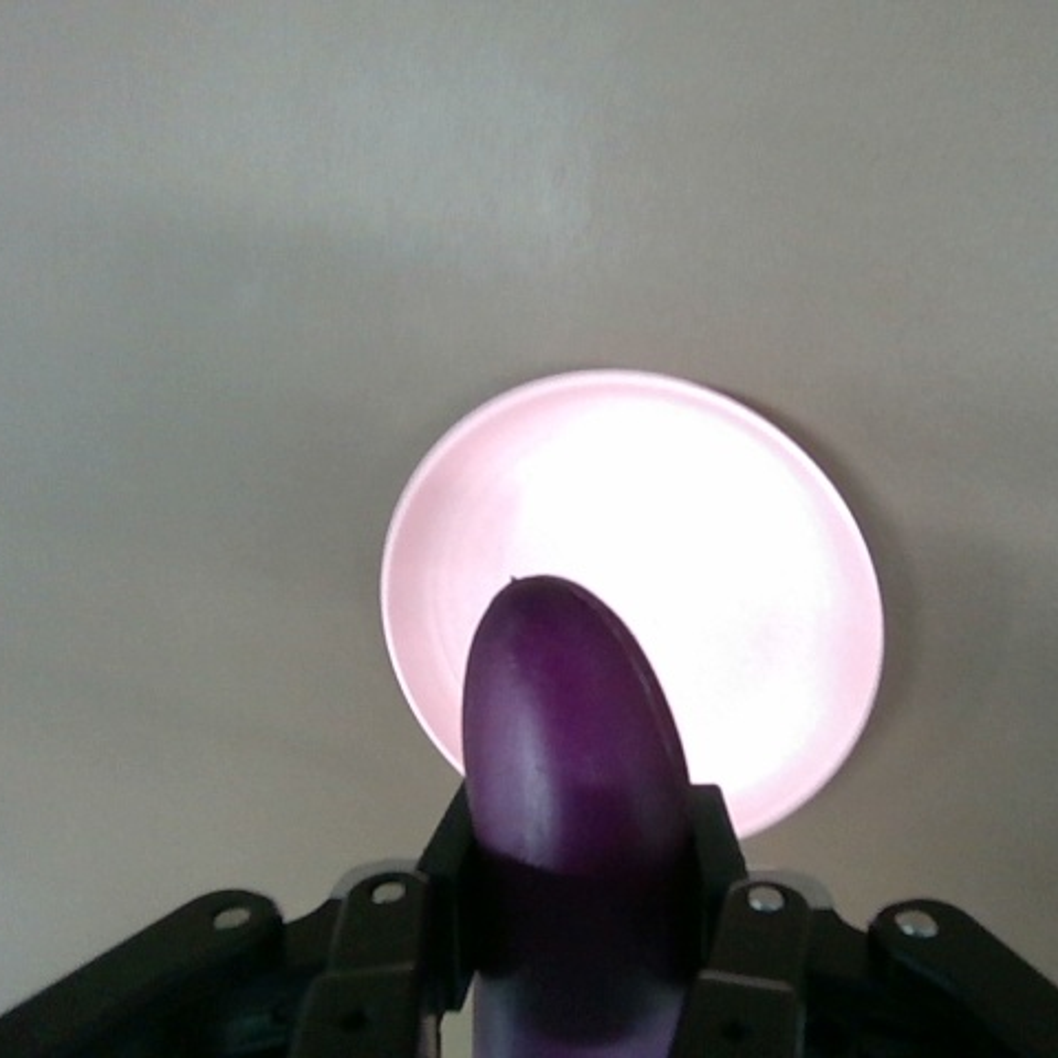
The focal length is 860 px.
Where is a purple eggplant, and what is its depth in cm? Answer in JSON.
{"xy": [563, 728], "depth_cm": 12.6}
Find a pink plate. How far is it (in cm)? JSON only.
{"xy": [772, 552], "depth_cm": 32.6}
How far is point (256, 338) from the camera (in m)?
0.36
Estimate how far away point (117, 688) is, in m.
0.42
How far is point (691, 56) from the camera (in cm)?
29.5
